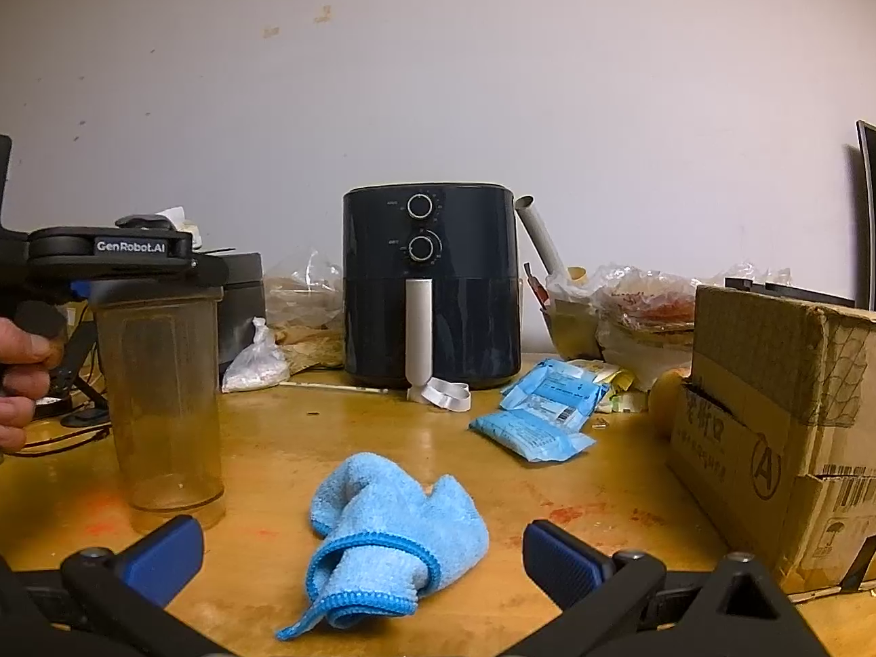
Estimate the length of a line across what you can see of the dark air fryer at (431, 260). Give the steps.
Real span ≈ 25.8 cm
Opposite edges: (431, 184), (433, 375)
Span in the image = √((433 − 431)² + (375 − 184)²) = 191 px
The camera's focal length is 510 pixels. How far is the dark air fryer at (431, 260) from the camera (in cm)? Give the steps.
Distance from the camera = focal length × real span ÷ span in the image = 510 × 25.8 ÷ 191 = 68.9 cm
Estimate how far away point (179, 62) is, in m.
1.074
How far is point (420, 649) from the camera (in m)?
0.224
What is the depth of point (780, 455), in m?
0.211
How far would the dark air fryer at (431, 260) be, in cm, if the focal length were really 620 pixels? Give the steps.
Distance from the camera = focal length × real span ÷ span in the image = 620 × 25.8 ÷ 191 = 83.7 cm
